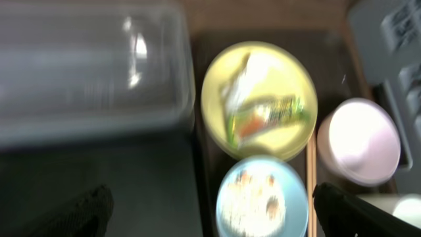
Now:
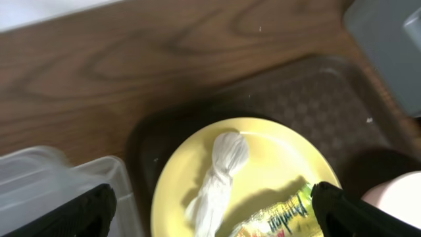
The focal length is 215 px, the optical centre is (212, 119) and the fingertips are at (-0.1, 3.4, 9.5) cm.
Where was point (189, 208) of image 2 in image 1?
[224, 91]
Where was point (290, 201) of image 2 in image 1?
[285, 104]
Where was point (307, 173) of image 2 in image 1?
[298, 94]
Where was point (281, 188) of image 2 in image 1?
[281, 98]
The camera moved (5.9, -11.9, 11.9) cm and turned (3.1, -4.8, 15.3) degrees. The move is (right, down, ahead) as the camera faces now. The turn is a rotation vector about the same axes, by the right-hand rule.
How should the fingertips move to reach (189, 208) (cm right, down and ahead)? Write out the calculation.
Same point in image 1: (224, 91)
Lens distortion: small
Corrected for the turn = (224, 91) rotated by (-3.1, 4.8, -15.3) degrees = (236, 98)
Parallax in y = 98 - 208 = -110 px
Pixels from centre = 98 - 119 = -21 px
Depth = (focal length × move down - pixels from centre × move ahead) / parallax = (215 × (-11.9) - (-21) × 11.9) / (-110) = (-2558.5 - (-249.9)) / (-110) = -2308.6 / (-110) = 21.0 cm
Right of the camera = (x - centre x) × depth / focal length = (189 - 212) × 21.0 / 215 = -2.2 cm
Down from the camera = (y - centre y) × depth / focal length = (208 - 119) × 21.0 / 215 = 8.7 cm
From the fingertips = (right, down, depth) - fingertips = (-2.2, 8.7, 21.0) - (-0.1, 3.4, 9.5) = (-2.1, 5.3, 11.5) cm
Between the fingers? no
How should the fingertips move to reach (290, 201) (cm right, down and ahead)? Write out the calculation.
Same point in image 1: (285, 104)
Lens distortion: small
Corrected for the turn = (285, 104) rotated by (-3.1, 4.8, -15.3) degrees = (300, 94)
Parallax in y = 94 - 201 = -107 px
Pixels from centre = 94 - 119 = -25 px
Depth = (focal length × move down - pixels from centre × move ahead) / parallax = (215 × (-11.9) - (-25) × 11.9) / (-107) = (-2558.5 - (-297.5)) / (-107) = -2261 / (-107) = 21.1 cm
Right of the camera ≈ 7.8 cm
Down from the camera ≈ 8.1 cm
From the fingertips = (right, down, depth) - fingertips = (7.8, 8.1, 21.1) - (-0.1, 3.4, 9.5) = (7.9, 4.7, 11.6) cm
Between the fingers? no
